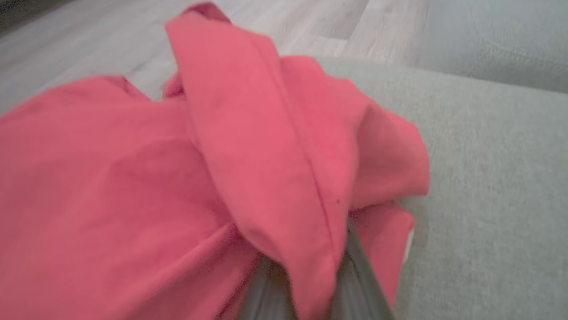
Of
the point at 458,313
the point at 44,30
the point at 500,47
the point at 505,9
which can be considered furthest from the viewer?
the point at 44,30

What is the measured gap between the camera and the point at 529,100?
0.21 meters

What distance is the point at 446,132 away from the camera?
0.609 ft

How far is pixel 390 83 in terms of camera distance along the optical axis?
23.7 cm

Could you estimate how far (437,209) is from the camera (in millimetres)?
145

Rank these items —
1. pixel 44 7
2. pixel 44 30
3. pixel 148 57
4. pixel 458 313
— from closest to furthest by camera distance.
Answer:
pixel 458 313 < pixel 148 57 < pixel 44 30 < pixel 44 7

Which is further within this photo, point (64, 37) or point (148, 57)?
point (64, 37)

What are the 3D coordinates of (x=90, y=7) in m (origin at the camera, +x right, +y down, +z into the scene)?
(-0.995, -0.786, 1.503)

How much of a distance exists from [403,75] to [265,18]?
115.6 centimetres

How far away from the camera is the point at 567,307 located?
4.08 inches

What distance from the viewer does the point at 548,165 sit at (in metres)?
0.15

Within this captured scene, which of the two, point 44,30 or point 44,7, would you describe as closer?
point 44,30

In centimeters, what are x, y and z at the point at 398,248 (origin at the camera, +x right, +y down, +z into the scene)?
(4.5, 3.5, 10.6)

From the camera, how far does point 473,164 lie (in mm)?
163

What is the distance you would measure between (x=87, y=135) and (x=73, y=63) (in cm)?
127.5

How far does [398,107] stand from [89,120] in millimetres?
193

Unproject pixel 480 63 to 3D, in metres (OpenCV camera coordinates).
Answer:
(0.269, -0.133, 0.356)

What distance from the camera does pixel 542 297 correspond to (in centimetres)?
10.8

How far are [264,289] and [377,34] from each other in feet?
4.00

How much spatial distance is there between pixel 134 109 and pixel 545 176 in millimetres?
224

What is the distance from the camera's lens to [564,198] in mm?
138

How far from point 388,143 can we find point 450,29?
47.0 centimetres

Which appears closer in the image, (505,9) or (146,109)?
(146,109)
